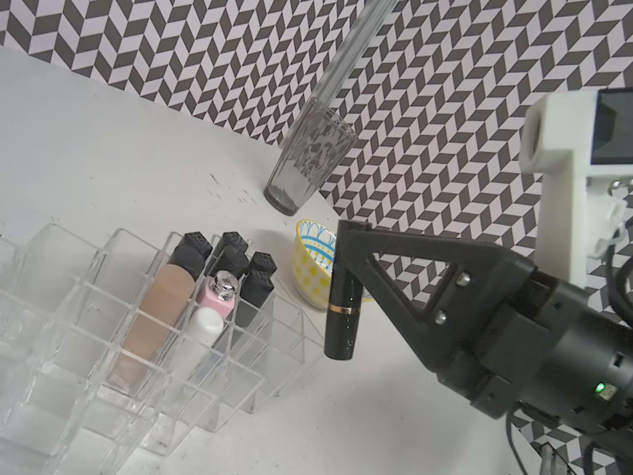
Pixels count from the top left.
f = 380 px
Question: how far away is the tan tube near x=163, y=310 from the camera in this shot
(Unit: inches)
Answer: It's 8.1 in away.

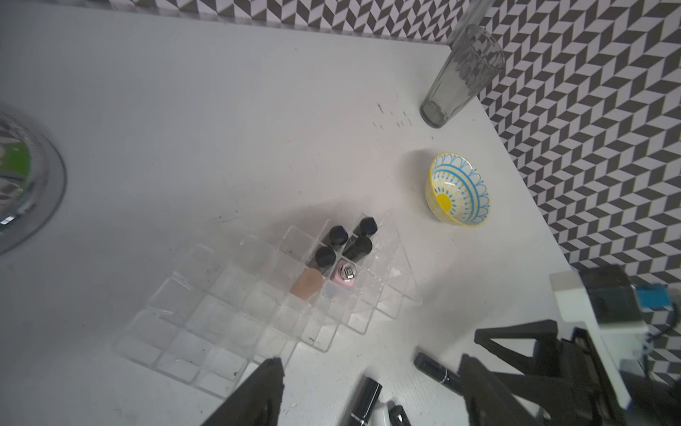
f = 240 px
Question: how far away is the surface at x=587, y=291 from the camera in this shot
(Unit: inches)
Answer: It's 7.0 in away.

